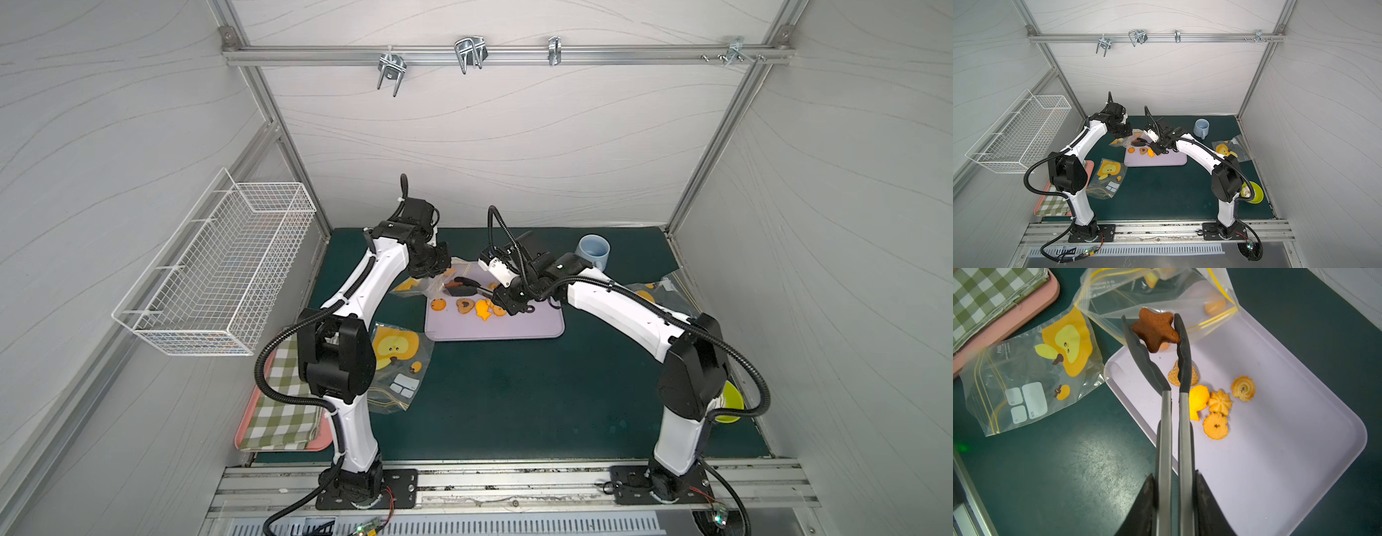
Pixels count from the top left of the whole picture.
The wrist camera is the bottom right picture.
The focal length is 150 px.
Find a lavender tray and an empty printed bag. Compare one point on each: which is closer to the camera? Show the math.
Lavender tray: at (1278, 465), depth ≈ 24.2 cm
Empty printed bag: at (1029, 372), depth ≈ 28.5 cm
Depths: 24.2 < 28.5
Answer: lavender tray
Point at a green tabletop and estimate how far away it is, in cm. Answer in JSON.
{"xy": [1092, 453], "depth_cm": 26.1}
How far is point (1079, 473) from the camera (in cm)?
25.6
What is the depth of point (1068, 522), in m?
0.245
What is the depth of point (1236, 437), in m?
0.253
